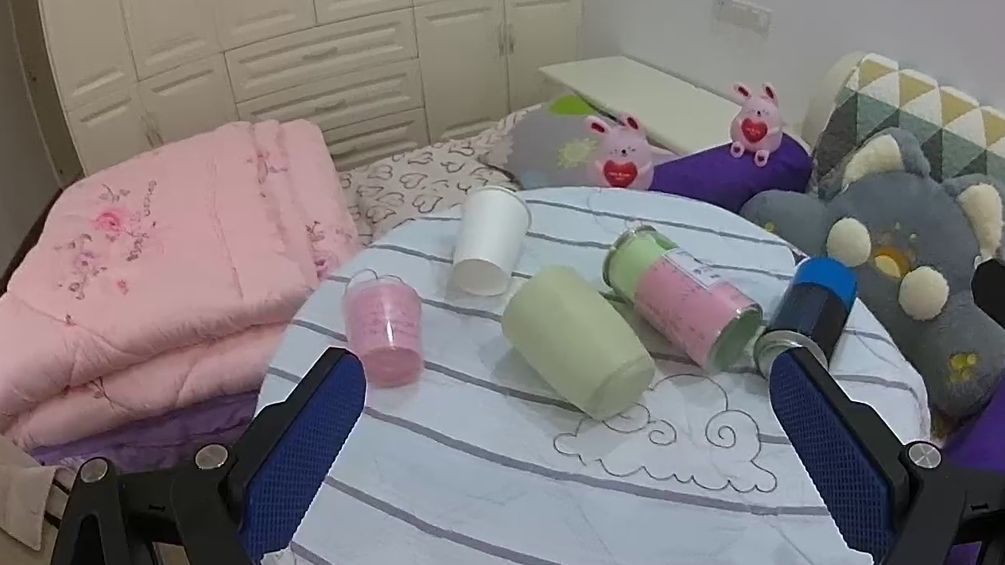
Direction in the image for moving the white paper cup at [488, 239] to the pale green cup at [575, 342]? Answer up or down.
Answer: down
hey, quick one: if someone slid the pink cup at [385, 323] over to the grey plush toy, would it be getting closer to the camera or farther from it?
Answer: farther
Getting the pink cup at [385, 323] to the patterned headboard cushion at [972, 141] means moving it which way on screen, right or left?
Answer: right
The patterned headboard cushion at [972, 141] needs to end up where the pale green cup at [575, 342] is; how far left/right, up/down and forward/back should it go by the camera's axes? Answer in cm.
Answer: 80.2cm to the left, 22.7cm down, 39.1cm back
